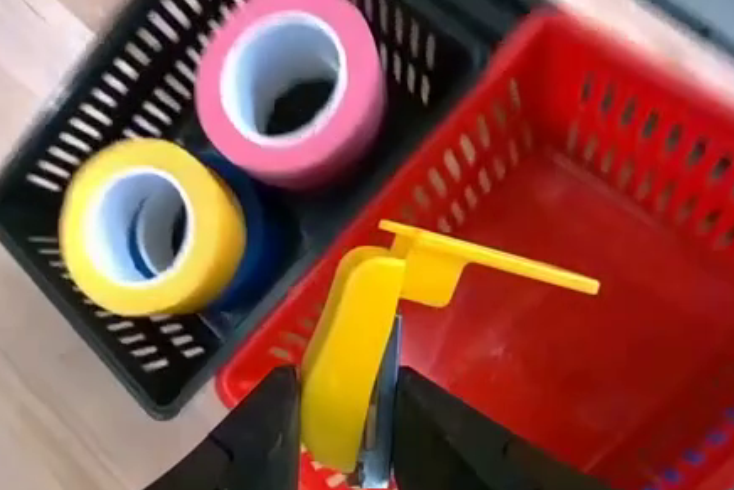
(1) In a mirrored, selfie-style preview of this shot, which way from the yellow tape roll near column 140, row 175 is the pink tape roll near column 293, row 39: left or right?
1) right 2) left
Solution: 2
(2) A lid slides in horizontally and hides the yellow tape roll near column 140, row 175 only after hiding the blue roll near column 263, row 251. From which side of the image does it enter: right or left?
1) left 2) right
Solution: 2
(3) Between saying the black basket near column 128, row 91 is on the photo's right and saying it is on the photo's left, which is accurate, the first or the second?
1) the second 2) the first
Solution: 1
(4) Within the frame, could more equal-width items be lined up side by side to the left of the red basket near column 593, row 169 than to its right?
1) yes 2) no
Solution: 1
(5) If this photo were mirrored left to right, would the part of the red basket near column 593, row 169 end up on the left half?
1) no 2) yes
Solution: 2
